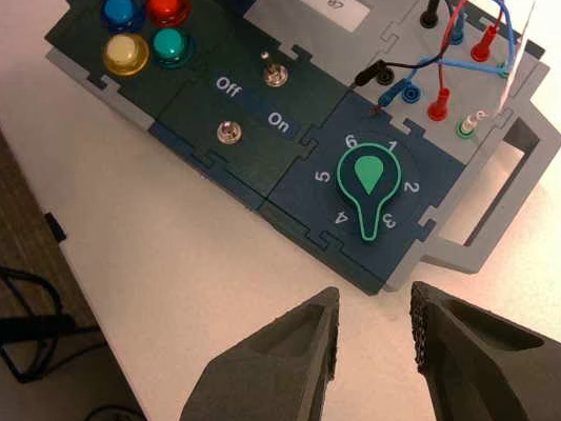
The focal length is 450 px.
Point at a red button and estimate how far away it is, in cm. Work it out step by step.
Location: (167, 1)
Edges: (147, 7), (189, 7)
Size in pixels = 189 - 147 = 42 px
Real size: about 2.9 cm
Distance from the camera = focal length * real size / size in pixels = 450 * 2.9 / 42 = 31.1 cm
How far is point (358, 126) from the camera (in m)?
0.317
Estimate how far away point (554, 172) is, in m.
0.402
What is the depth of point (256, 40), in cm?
32.9
